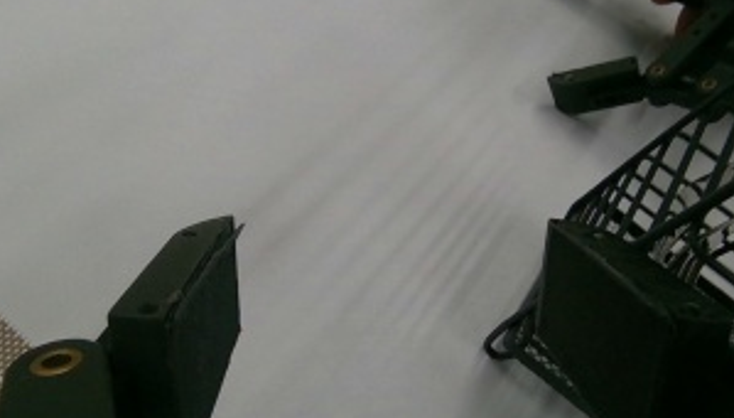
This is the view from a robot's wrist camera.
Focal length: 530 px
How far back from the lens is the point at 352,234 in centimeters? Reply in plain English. The depth of the point at 352,234 is 21.5 centimeters.
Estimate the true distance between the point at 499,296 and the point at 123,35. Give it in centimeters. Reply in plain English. The distance of the point at 499,296 from the point at 123,35 is about 19.4 centimeters.
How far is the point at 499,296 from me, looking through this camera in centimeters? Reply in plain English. The point at 499,296 is at a depth of 22.2 centimeters.
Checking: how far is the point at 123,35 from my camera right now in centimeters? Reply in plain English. The estimated depth of the point at 123,35 from the camera is 22.6 centimeters.
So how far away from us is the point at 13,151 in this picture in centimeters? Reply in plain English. Seen from the camera, the point at 13,151 lies at a depth of 19.1 centimeters.
